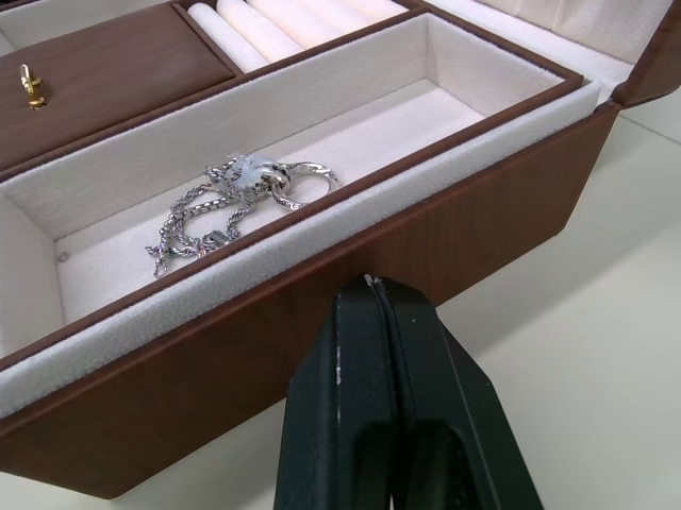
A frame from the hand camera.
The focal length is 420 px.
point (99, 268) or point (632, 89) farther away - Point (99, 268).
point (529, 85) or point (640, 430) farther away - Point (529, 85).
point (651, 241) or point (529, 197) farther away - Point (651, 241).
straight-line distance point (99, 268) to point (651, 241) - 193 mm.
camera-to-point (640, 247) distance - 141 mm.
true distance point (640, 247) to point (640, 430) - 64 mm.
